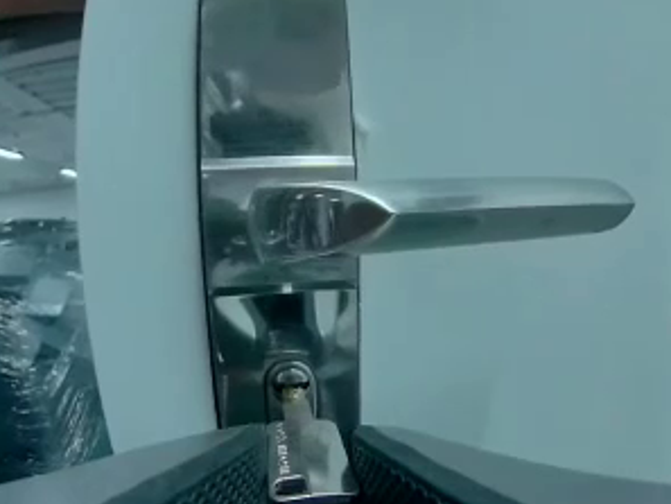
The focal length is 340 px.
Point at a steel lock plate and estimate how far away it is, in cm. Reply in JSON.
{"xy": [276, 48], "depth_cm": 13.0}
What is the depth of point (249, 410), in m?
0.141
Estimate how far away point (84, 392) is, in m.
0.718
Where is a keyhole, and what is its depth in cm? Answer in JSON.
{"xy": [285, 380], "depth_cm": 14.1}
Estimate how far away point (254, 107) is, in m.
0.131
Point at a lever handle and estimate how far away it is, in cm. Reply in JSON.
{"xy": [482, 215], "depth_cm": 8.4}
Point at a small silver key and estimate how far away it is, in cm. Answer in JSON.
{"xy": [301, 448], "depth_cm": 9.9}
